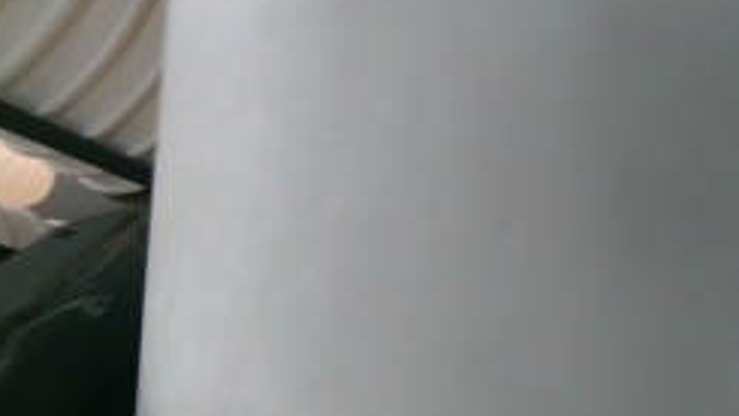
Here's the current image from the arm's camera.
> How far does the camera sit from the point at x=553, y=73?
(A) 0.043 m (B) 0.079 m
A
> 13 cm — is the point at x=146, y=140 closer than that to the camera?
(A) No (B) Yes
A
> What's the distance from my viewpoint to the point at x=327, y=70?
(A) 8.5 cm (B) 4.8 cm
B
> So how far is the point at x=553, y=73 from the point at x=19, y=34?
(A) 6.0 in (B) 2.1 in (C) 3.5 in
A
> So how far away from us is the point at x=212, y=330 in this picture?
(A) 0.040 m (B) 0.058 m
B
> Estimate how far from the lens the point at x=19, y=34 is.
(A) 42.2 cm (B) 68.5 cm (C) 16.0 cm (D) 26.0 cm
C
